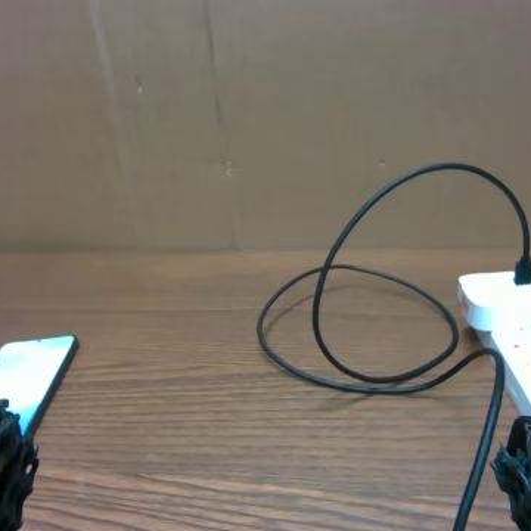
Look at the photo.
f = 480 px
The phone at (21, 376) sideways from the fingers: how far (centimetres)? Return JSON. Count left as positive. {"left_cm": 22.5}
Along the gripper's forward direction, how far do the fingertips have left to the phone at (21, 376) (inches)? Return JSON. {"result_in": 10.5}
